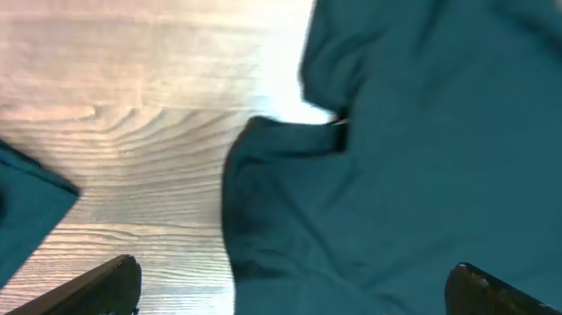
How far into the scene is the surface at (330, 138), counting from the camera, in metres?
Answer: The camera is 0.355 metres from the surface at (330, 138).
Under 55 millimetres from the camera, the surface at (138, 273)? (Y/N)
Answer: N
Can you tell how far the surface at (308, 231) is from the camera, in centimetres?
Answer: It's roughly 36.4 centimetres from the lens.
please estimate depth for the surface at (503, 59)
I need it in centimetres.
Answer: 36.0 centimetres or so.
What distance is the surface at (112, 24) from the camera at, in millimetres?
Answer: Approximately 331 millimetres.
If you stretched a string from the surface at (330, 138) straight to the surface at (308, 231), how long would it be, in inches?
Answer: It's about 4.2 inches.
